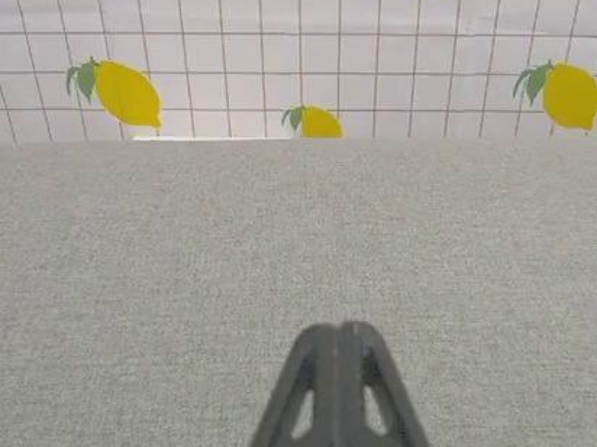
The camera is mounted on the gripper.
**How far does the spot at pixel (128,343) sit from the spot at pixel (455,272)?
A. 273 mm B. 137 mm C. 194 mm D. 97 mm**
B

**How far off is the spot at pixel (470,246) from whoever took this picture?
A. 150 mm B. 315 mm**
B

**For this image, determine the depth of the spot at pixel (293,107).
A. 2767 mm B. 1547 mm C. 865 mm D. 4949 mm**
C

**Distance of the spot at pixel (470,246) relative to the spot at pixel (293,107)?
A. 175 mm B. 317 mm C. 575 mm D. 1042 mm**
C

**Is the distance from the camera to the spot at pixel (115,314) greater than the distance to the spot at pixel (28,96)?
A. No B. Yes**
A

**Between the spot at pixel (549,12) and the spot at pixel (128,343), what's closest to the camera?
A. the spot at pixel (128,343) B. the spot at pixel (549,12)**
A

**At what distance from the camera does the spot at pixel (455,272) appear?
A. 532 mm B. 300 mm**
B

